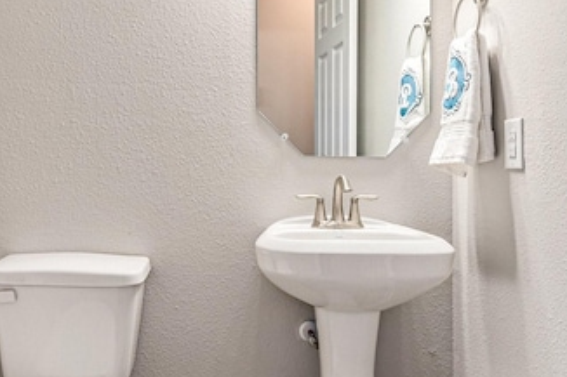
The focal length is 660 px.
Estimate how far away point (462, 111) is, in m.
1.599
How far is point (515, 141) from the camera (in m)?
1.508
